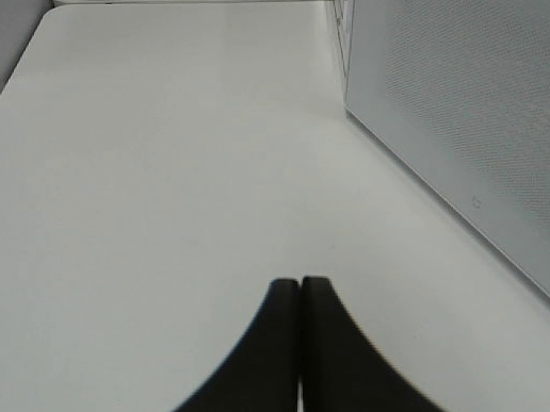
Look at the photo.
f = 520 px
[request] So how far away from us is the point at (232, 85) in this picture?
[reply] 57.5 centimeters
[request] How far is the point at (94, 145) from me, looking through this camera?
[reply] 52.0 centimeters
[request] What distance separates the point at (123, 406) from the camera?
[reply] 35.7 centimeters
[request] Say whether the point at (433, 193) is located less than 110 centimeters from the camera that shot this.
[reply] yes
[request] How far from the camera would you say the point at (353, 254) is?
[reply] 42.7 centimeters
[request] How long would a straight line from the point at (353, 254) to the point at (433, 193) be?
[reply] 10.1 centimeters
